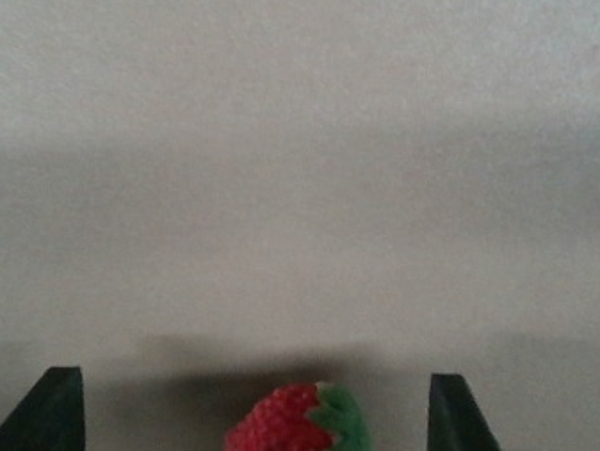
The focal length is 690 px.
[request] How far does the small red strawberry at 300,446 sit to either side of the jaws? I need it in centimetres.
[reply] Estimate: 1.0 centimetres right.
